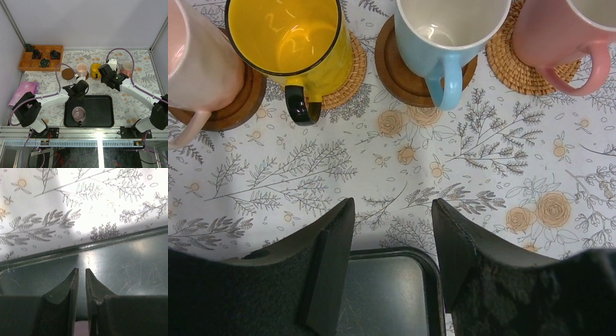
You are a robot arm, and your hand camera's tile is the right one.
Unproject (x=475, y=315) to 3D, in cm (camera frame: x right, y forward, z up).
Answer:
(2.2, 7.4, -3.9)

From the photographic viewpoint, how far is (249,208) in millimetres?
297

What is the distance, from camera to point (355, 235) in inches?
11.76

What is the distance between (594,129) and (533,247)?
14.8 cm

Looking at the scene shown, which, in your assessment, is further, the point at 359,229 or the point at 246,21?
the point at 359,229

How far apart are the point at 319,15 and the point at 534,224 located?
31.2 cm

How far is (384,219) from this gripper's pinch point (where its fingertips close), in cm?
15.4

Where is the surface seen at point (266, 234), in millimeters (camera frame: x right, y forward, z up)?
(-139, 298, -69)

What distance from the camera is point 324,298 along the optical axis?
0.289 feet

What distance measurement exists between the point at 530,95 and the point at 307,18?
24.8 centimetres

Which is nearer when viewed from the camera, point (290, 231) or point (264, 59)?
point (264, 59)

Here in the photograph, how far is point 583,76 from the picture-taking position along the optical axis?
302mm

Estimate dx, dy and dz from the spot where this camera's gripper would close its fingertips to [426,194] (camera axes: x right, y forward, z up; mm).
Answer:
(36, 150, -7)

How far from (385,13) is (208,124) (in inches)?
8.87

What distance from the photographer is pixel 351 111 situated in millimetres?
298

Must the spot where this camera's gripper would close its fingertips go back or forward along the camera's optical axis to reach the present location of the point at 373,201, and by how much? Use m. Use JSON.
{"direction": "forward", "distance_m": 0.149}

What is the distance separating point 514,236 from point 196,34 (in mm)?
346

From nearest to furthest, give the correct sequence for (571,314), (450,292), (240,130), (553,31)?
(571,314)
(450,292)
(553,31)
(240,130)

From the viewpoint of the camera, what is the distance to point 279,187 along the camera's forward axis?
29.7 cm

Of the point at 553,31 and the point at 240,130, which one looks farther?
the point at 240,130

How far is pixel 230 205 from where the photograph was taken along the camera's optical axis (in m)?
0.297

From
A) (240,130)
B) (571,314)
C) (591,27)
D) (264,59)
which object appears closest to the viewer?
(571,314)

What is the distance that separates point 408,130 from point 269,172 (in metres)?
0.158

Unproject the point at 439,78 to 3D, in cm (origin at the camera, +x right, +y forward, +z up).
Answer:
(3.7, 22.9, 7.8)

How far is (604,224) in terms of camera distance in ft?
0.991

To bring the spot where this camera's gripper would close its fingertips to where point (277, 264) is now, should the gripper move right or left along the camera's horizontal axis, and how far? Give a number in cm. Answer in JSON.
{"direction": "left", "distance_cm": 2.5}

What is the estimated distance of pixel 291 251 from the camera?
78 millimetres
